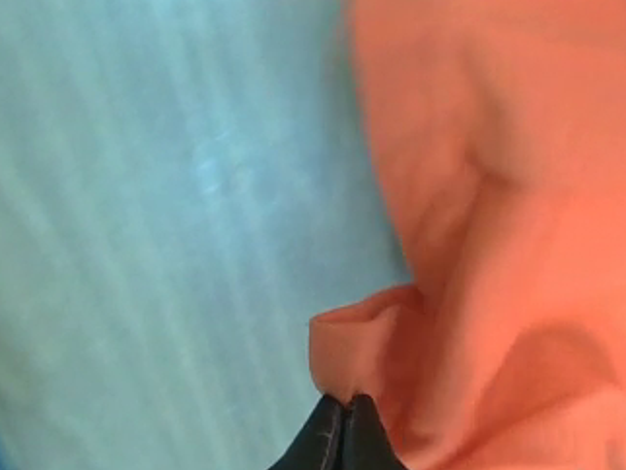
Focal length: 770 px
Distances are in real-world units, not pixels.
The Euclidean distance from the spot at pixel x=166, y=356 to the spot at pixel x=446, y=63 measures 11 centimeters.
In this image, the depth of the spot at pixel x=514, y=183 is roughly 17 centimeters.
The spot at pixel x=166, y=356 is at a depth of 22 centimeters.
The spot at pixel x=490, y=272 has a depth from the camera of 18 centimeters.
The range from the camera to the spot at pixel x=446, y=63 is 17 centimeters.
The actual distance between the spot at pixel x=208, y=261 and the spot at pixel x=514, y=183 is close to 8 centimeters.
